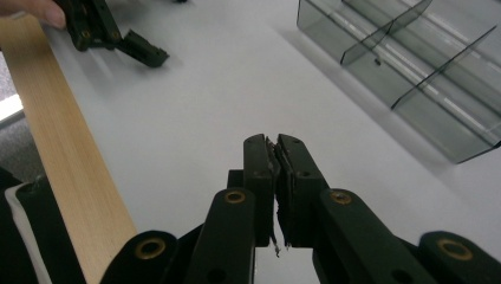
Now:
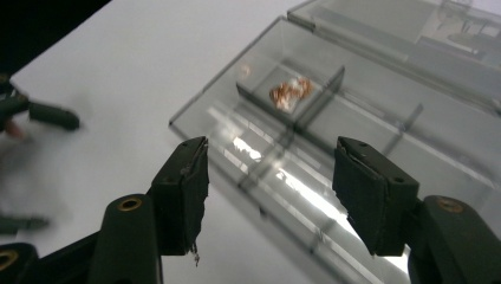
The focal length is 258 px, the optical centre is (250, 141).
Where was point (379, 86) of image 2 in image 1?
[459, 13]
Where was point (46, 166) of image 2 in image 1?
[158, 23]
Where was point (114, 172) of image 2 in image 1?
[224, 36]
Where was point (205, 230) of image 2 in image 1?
[307, 86]
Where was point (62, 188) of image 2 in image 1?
[175, 41]
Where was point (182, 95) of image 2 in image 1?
out of view
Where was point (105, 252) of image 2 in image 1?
on the gripper
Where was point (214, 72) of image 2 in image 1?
out of view
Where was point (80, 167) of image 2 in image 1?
[192, 29]
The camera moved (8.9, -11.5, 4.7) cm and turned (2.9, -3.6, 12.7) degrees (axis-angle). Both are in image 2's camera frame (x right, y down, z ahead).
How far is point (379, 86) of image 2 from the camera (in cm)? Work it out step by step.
In image 1: (459, 13)
Lens distortion: small
Corrected for the turn = (459, 13) rotated by (-2.9, 3.6, -12.7) degrees = (447, -22)
Disparity in y = -22 - 86 = -108 px
Pixels from centre = -22 - 141 = -163 px
Depth = (focal length · move down - pixels from centre · move ahead) / disparity = (258 · (-11.5) - (-163) · 4.7) / (-108) = (-2967 - (-766.1)) / (-108) = -2200.9 / (-108) = 20.4 cm
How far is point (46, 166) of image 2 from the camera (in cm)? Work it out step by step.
In image 1: (158, 23)
Lens distortion: small
Corrected for the turn = (158, 23) rotated by (-2.9, 3.6, -12.7) degrees = (156, 61)
Disparity in x = 156 - 46 = 110 px
Pixels from centre = 156 - 250 = -94 px
Depth = (focal length · move right - pixels from centre · move ahead) / disparity = (258 · 8.9 - (-94) · 4.7) / 110 = (2296.2 - (-441.8)) / 110 = 2738 / 110 = 24.9 cm
